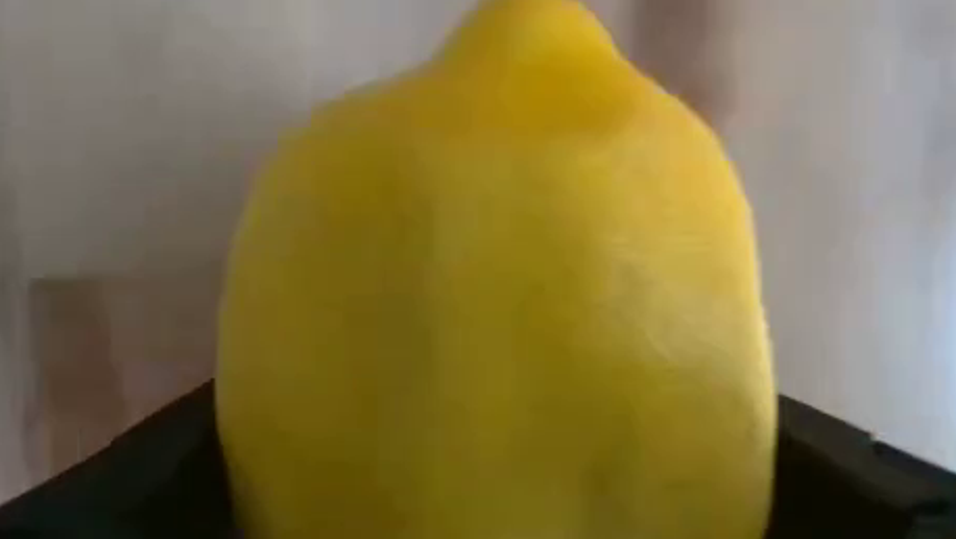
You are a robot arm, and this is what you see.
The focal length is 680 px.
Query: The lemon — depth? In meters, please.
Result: roughly 0.064m
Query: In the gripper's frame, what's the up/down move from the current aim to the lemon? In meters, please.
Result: up: 0.029m
